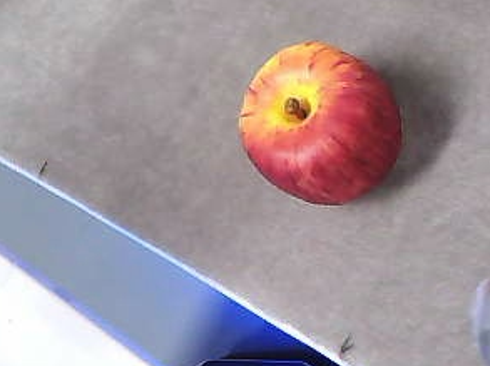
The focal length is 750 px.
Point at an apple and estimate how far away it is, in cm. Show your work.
Position in the image: (320, 122)
Edge pixels: (247, 87), (395, 161)
Apparent size = √((395 − 247)² + (161 − 87)²) = 165 px
Real size ≈ 7.4 cm
Depth = focal length × real size / apparent size = 750 × 7.4 / 165 = 33.6 cm
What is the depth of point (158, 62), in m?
0.452
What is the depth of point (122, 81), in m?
0.459
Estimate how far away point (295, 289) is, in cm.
36.6
